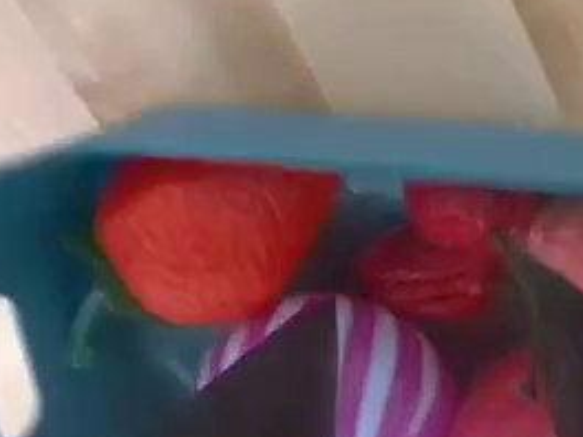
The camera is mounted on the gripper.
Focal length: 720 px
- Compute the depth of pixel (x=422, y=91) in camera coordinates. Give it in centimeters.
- 13.7 centimeters from the camera.
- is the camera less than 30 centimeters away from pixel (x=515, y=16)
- Yes
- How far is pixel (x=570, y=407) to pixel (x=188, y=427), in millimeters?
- Around 51 millimeters, point to point.
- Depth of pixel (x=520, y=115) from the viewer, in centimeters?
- About 13.3 centimeters from the camera.
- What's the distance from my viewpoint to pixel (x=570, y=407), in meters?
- Maybe 0.090 meters.
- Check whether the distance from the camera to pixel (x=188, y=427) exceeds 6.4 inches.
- No
